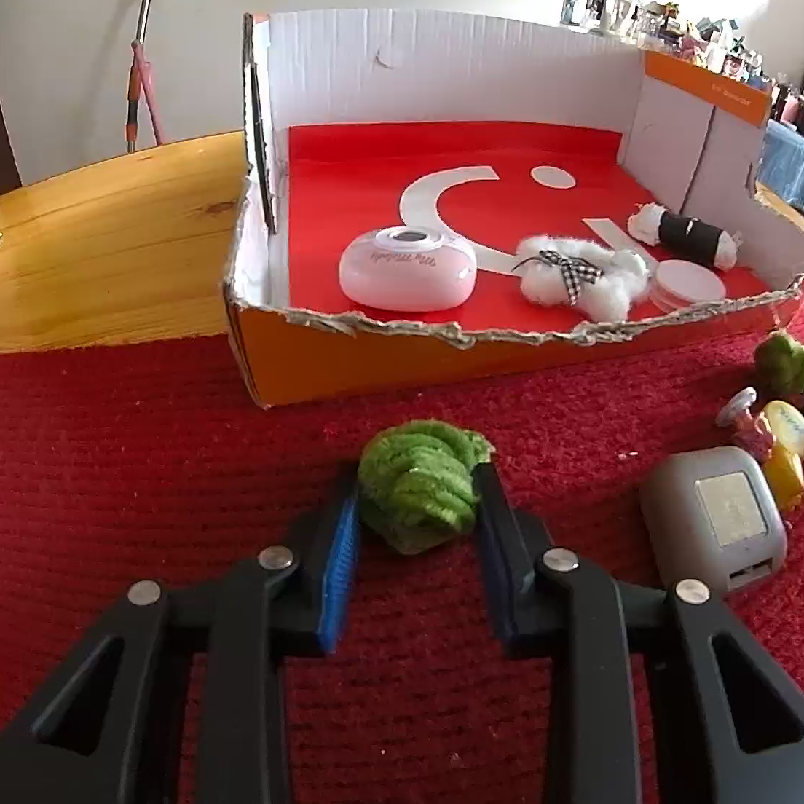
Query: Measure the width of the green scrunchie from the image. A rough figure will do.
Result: about 31 millimeters
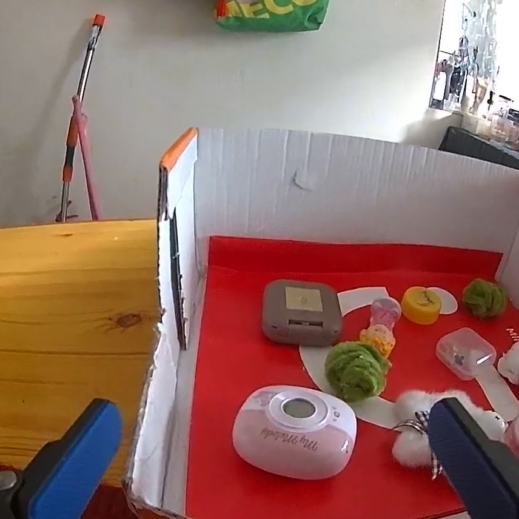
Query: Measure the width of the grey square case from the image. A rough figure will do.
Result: about 49 millimeters
